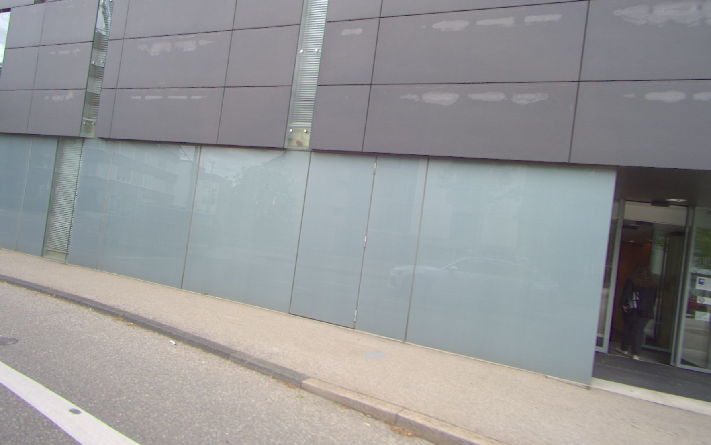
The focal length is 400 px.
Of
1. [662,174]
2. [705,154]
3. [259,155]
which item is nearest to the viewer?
[705,154]

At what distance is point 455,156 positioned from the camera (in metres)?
5.84

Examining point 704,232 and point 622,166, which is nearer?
point 622,166

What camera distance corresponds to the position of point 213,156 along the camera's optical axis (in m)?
7.72

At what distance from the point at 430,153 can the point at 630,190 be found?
4.07 metres

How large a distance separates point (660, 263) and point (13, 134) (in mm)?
16217

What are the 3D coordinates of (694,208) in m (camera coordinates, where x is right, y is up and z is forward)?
(5.99, 0.23, 7.01)

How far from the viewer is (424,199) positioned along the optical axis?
610 centimetres

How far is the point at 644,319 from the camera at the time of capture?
7.12 metres

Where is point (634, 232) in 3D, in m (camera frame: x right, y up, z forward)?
(7.03, -0.24, 9.98)

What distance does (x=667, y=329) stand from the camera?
8.65 m

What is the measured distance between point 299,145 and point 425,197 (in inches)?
96.3

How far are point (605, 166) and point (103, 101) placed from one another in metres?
9.75

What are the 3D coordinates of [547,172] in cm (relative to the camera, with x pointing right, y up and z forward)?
(266, 66, 552)

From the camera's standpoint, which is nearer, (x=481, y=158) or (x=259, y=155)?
(x=481, y=158)

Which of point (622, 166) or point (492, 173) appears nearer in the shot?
point (622, 166)

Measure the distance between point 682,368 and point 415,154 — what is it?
5945mm

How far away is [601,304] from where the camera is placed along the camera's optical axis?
5.11m

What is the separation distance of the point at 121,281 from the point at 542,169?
309 inches

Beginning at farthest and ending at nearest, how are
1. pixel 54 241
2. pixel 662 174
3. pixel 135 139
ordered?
pixel 54 241 > pixel 135 139 > pixel 662 174

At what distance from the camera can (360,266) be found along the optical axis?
641 cm

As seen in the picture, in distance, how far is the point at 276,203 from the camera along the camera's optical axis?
712 cm

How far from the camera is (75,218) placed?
29.8 ft
